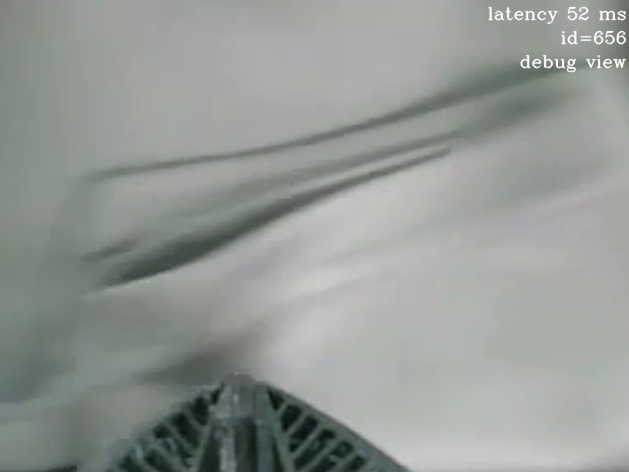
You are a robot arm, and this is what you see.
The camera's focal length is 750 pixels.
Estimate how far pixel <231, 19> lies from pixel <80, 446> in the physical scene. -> Best guess: 9.6 centimeters.
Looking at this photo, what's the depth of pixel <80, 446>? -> Around 15.2 centimeters.
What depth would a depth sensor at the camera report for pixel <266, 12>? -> The camera is 16.5 centimeters from pixel <266, 12>.
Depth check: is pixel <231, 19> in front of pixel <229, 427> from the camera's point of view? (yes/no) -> No.
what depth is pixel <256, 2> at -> Somewhere near 16.6 centimeters.
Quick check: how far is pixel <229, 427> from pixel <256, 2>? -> Looks like 9.5 centimeters.
